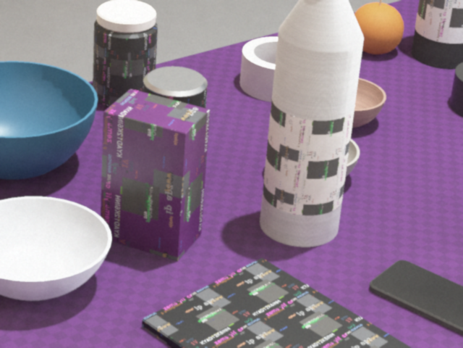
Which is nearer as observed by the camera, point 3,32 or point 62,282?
point 62,282

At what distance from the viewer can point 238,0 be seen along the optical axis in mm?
4345

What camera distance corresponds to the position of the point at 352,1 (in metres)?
4.41

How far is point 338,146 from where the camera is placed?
138.5 cm

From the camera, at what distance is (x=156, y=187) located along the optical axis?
136.0 centimetres

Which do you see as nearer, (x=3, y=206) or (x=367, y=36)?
(x=3, y=206)

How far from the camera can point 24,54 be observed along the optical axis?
3.87 m

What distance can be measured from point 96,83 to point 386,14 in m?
0.44

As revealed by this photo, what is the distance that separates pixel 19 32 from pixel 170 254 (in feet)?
8.91

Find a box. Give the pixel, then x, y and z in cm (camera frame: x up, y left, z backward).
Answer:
(154,172), at (0.1, 7.9, -135.3)

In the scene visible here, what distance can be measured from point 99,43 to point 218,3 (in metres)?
2.69

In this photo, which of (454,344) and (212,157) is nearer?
(454,344)

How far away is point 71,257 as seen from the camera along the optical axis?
136.8 cm

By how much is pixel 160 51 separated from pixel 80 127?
2.50 m

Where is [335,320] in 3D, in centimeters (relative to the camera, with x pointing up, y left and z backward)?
(-14.5, -10.3, -130.5)

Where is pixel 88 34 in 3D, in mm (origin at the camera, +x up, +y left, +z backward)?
(425, 436, -4022)

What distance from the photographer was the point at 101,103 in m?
1.68

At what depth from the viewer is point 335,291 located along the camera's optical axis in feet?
4.48

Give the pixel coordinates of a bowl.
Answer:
(48, 246)
